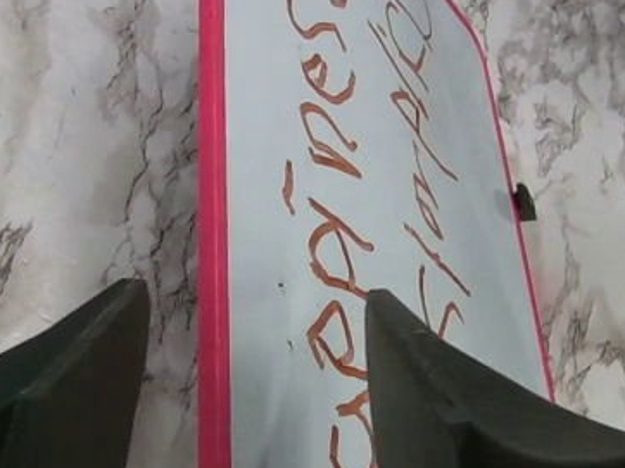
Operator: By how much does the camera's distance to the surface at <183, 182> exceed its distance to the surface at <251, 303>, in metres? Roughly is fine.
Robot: 0.19 m.
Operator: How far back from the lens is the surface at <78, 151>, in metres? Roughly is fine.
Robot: 0.34 m.
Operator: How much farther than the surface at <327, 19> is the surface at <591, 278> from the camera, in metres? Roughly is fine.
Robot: 0.21 m.
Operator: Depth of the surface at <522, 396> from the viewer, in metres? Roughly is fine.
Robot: 0.09 m.
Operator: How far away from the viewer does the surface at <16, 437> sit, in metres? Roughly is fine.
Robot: 0.07 m.
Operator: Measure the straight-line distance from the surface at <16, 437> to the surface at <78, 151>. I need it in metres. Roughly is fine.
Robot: 0.29 m.
